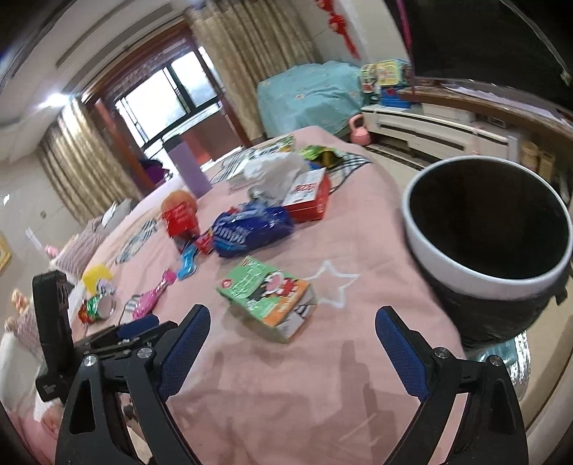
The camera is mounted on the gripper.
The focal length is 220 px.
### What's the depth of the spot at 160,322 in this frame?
~0.25 m

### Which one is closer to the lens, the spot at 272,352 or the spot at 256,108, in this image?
the spot at 272,352

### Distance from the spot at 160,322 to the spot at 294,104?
~1.74 m

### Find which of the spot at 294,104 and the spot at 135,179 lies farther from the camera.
the spot at 135,179

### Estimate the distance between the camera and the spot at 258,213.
~0.25 m

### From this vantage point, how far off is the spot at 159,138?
~3.08 m

